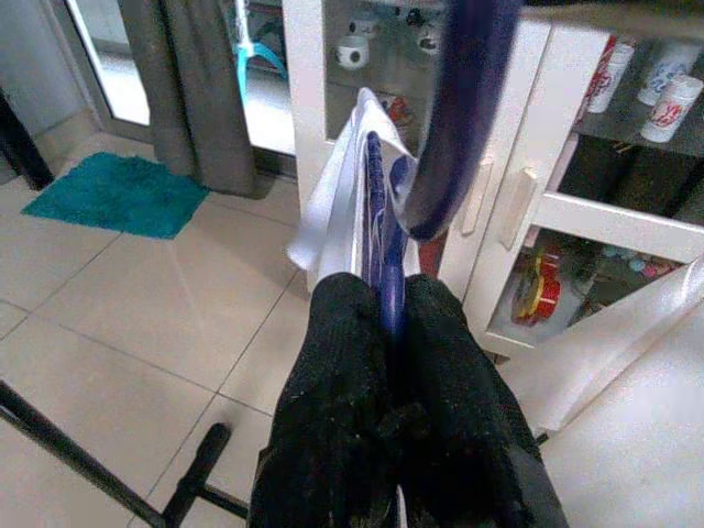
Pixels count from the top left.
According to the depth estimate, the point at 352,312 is 7.4 cm from the camera.
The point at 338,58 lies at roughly 67.5 cm from the camera.
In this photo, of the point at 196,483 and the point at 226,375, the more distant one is the point at 226,375.
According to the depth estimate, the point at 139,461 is 83.1 cm from the camera.
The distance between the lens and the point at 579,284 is 79.8 cm.
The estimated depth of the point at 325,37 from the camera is 64.0 cm.
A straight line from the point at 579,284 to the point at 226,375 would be 72.5 cm long.
